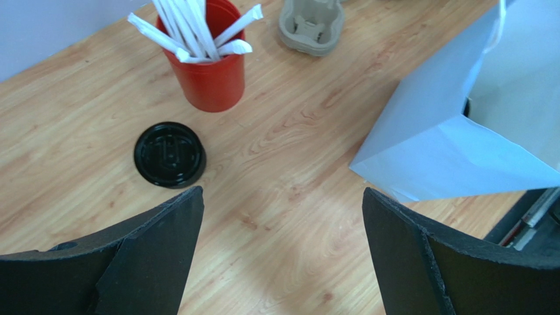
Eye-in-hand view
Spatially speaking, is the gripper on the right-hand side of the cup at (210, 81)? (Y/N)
Y.
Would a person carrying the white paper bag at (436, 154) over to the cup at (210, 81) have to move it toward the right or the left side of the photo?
Left.
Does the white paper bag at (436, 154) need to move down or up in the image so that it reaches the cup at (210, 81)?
Up.
